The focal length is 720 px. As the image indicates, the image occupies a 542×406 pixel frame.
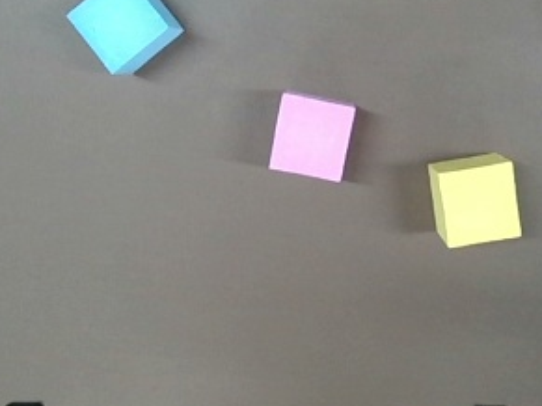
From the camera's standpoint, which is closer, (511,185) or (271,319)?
(511,185)

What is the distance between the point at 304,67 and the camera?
2.059 ft

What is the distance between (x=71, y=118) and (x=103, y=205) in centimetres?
8.4

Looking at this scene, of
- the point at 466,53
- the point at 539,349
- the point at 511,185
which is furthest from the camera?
the point at 539,349

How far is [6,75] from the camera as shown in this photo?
65.2 centimetres

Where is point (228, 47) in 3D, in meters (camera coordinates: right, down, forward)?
(-0.037, -0.136, 0.630)

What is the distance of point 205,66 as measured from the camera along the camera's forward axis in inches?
25.00

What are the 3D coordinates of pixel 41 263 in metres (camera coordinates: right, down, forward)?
(-0.212, 0.056, 0.683)

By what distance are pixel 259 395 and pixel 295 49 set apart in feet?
1.061

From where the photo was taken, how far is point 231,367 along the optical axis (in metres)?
0.686

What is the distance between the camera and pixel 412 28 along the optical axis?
61.3cm

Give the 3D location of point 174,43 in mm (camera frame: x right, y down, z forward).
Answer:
(-85, -140, 634)

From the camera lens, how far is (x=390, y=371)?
67.3 cm

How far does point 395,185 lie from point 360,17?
0.150 meters

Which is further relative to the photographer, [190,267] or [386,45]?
[190,267]

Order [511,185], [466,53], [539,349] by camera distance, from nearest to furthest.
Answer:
[511,185] < [466,53] < [539,349]

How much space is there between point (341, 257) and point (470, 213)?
0.431ft

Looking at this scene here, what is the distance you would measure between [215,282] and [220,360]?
76 mm

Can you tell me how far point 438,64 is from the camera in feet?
2.023

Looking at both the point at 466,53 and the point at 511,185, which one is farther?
the point at 466,53

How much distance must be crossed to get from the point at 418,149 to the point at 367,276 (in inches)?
4.87

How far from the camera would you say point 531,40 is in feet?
1.987

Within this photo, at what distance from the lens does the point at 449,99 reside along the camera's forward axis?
621mm
